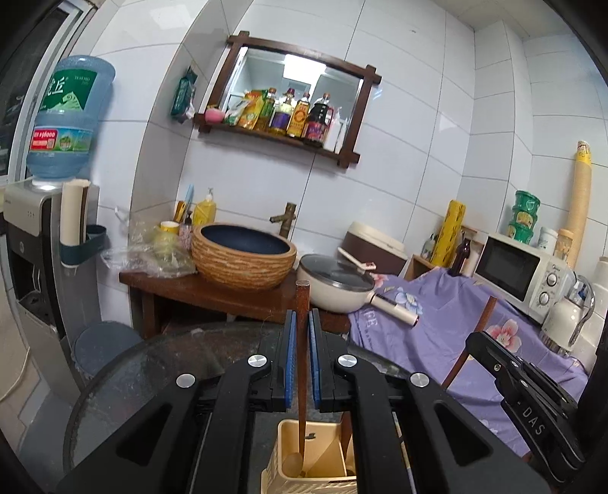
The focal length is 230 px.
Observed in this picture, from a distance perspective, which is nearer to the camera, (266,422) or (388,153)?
(266,422)

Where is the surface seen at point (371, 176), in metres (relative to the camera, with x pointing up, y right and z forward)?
(0.392, 0.335, 1.073)

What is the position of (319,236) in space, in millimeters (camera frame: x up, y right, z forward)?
(92, 75, 1131)

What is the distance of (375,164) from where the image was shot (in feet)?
3.465

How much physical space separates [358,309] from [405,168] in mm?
784

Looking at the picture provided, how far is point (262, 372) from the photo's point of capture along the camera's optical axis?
7.5 centimetres

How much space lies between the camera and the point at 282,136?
2.880 ft

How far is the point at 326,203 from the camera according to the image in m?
1.085

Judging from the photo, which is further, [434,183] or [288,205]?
[434,183]

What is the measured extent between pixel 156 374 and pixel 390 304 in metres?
0.695

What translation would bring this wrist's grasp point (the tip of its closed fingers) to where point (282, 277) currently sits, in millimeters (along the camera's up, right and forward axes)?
(-41, -70, 664)

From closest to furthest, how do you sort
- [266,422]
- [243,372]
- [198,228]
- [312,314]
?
1. [243,372]
2. [312,314]
3. [266,422]
4. [198,228]

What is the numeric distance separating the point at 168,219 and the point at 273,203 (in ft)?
1.650

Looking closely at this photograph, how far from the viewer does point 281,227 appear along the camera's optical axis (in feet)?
3.323

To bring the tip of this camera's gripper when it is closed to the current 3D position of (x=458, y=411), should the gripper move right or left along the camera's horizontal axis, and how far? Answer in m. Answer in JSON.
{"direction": "right", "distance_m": 0.045}

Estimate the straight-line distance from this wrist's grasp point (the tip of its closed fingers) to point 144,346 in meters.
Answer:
0.448

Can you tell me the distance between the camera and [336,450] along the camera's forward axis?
193 millimetres

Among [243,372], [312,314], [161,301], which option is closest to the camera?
[243,372]

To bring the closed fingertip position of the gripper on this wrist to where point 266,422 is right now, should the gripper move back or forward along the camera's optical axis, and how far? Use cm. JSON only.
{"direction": "forward", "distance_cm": 19.4}

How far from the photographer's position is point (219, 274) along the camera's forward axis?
68.5 cm

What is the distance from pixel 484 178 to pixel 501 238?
1.404ft

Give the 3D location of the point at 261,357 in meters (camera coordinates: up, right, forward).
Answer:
(-0.038, -0.016, 0.081)

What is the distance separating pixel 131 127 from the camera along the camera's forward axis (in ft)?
1.652

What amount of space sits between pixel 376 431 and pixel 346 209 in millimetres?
1112

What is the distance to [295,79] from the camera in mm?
878

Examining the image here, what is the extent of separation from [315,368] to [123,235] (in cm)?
81.2
